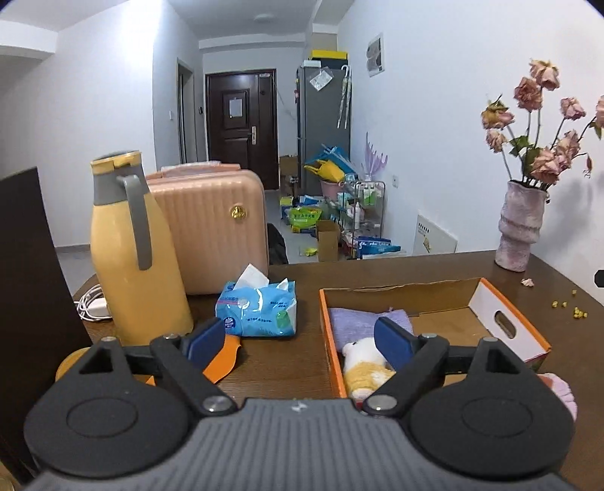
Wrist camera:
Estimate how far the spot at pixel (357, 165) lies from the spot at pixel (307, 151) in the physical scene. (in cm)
It's about 57.2 centimeters.
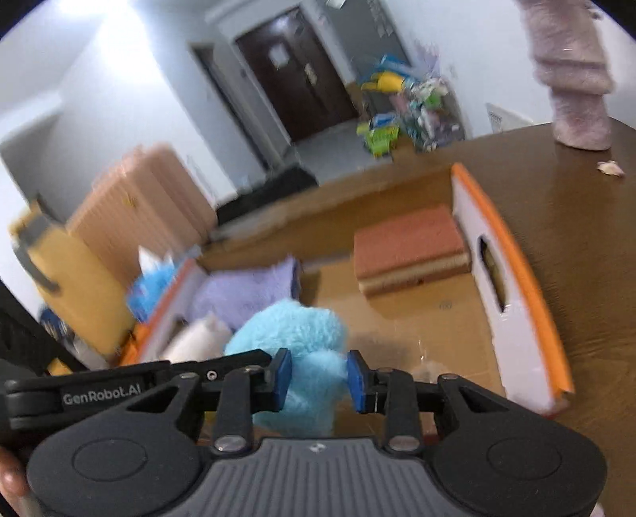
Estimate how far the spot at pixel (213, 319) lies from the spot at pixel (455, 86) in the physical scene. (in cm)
It's about 179.1 centimeters.
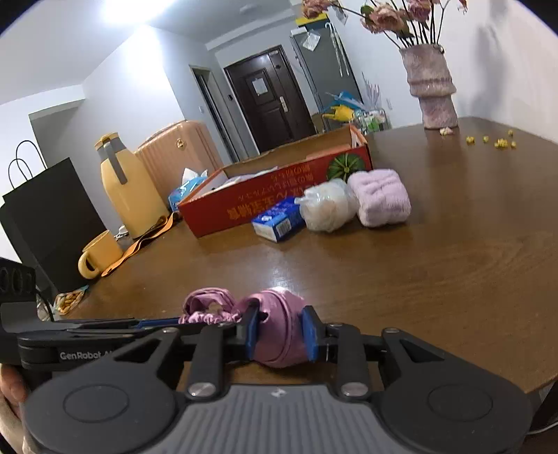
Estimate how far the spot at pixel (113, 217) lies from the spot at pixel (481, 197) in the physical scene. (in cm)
It's about 425.4 centimeters.
